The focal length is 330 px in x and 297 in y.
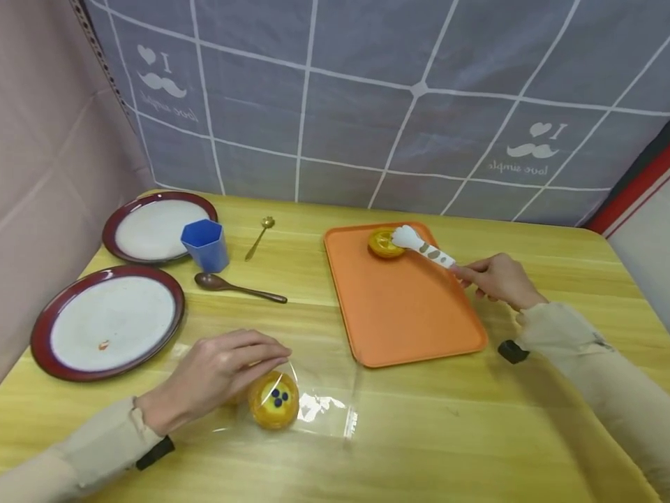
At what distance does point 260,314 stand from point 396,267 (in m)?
0.26

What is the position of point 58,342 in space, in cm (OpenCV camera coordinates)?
(-40.1, 14.6, 46.4)

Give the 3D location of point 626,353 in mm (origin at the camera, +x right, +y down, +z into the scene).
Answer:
(442, 172, 504)

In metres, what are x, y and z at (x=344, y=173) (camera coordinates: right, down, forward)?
(0.017, -0.161, 0.605)

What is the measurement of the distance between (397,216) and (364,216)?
0.07 metres

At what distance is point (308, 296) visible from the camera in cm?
54.8

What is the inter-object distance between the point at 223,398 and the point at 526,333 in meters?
0.35

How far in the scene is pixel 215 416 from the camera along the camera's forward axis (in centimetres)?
40.1

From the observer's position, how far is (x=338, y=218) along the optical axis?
67.8 centimetres

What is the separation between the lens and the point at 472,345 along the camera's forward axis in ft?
1.66

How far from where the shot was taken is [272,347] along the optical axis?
0.36 m

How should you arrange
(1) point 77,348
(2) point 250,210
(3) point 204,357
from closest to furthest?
(3) point 204,357 < (1) point 77,348 < (2) point 250,210

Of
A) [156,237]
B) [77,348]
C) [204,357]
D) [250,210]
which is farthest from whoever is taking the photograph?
[250,210]

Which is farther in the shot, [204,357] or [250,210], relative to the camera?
[250,210]

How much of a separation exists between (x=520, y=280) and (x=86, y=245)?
711 mm

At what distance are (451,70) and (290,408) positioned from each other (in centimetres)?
53.6

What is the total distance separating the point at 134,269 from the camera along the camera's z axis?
21.81 inches

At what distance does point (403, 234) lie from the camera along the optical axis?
1.942 ft

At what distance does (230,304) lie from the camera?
20.61 inches

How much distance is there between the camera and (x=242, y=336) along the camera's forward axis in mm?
351

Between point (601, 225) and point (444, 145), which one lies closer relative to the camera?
point (444, 145)

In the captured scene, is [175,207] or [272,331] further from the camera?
[175,207]

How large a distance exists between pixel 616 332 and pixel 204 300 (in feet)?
2.17
